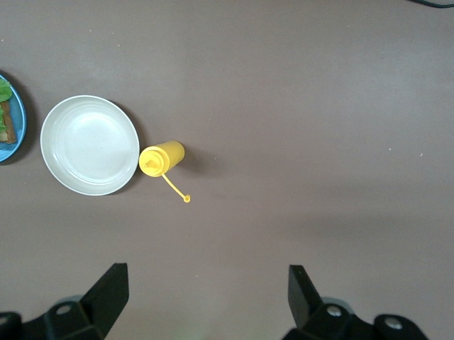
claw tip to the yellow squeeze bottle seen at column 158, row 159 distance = 275 mm.
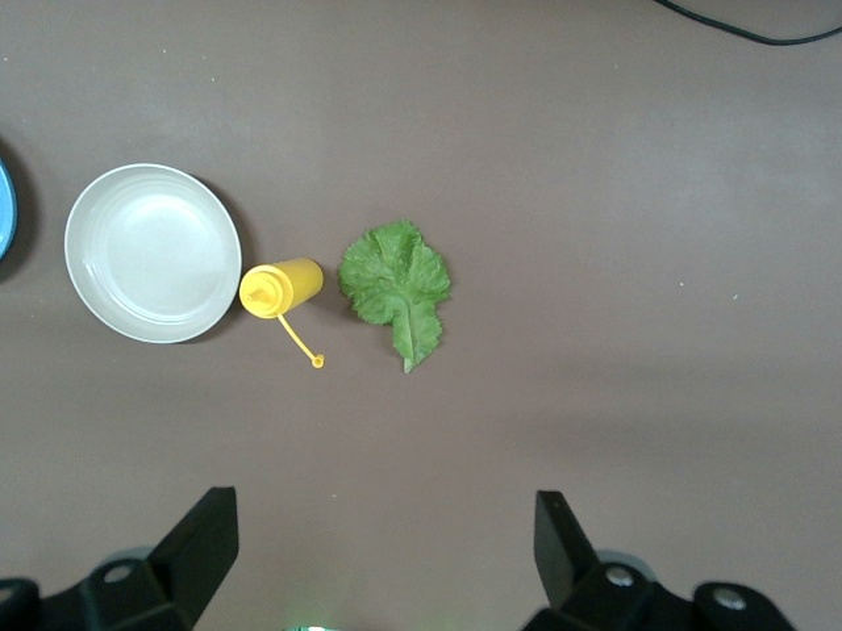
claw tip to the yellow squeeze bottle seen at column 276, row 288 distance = 307 mm.
